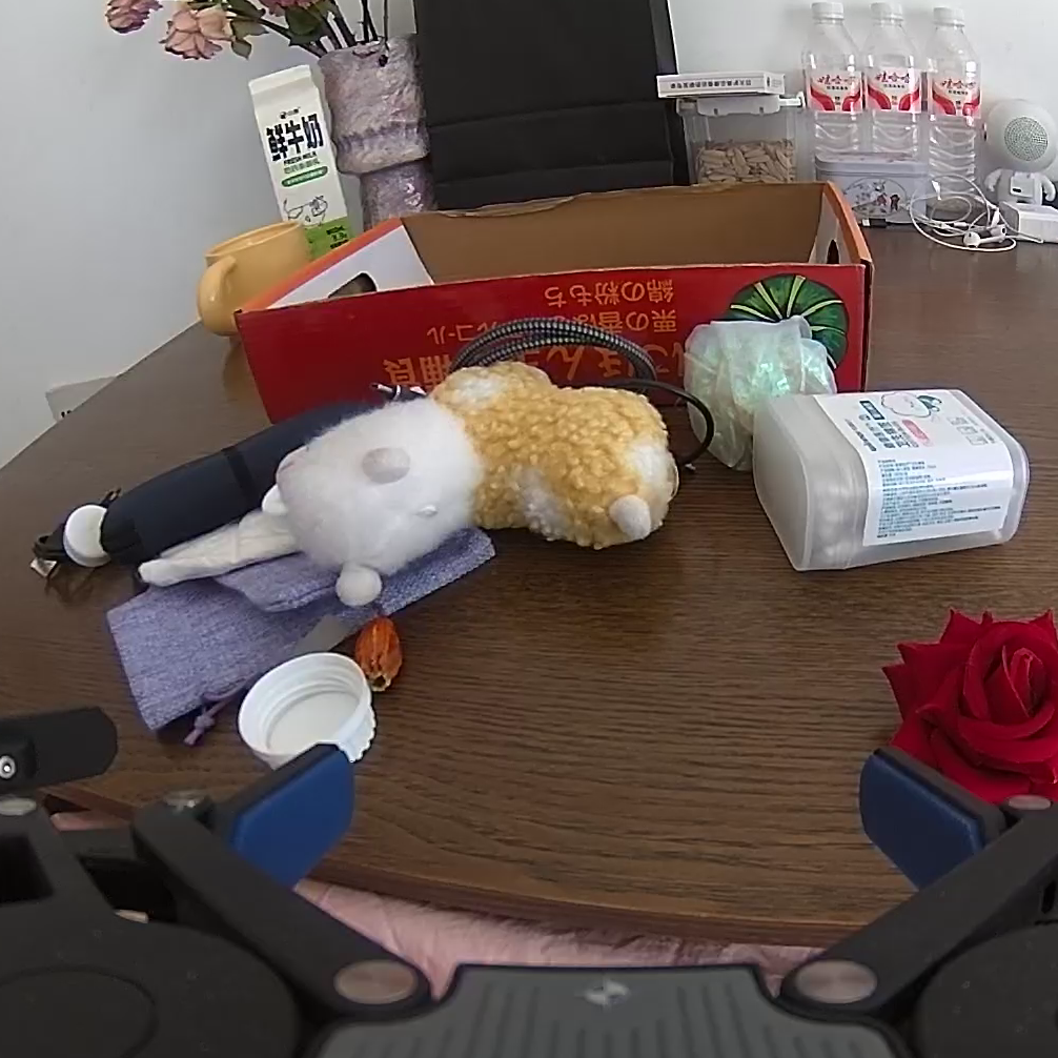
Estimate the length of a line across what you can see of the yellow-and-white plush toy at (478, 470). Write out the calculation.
Real size ≈ 12.6 cm
Edges: (286, 516), (665, 427)
Apparent size = √((665 - 286)² + (516 - 427)²) = 389 px
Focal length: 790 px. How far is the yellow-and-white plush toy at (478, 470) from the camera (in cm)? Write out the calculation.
Depth = focal length · real size / apparent size = 790 · 12.6 / 389 = 25.6 cm
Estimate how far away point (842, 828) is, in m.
0.177
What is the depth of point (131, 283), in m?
1.003
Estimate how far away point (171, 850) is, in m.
0.072
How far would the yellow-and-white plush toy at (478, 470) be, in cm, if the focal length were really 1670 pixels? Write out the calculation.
Depth = focal length · real size / apparent size = 1670 · 12.6 / 389 = 54.1 cm
